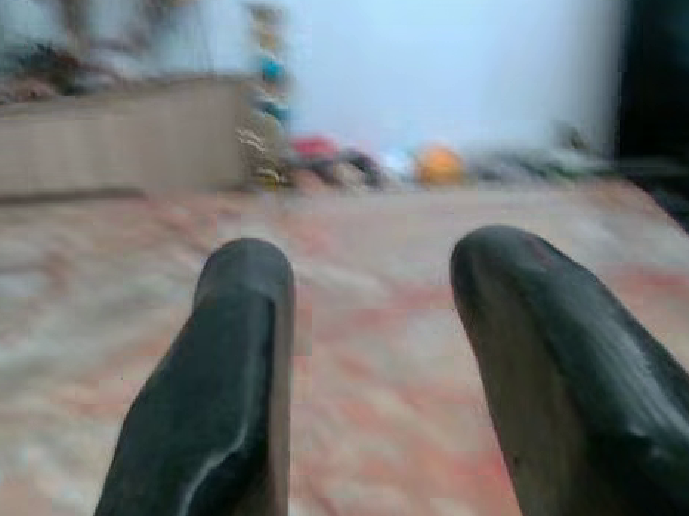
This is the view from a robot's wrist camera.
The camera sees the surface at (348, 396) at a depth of 339 mm.
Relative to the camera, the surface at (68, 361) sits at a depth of 408 mm.
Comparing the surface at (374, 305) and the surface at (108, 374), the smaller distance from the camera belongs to the surface at (108, 374).
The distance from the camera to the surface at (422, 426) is 308 mm.
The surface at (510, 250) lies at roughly 90 mm from the camera.
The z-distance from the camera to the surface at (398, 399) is 332 mm.
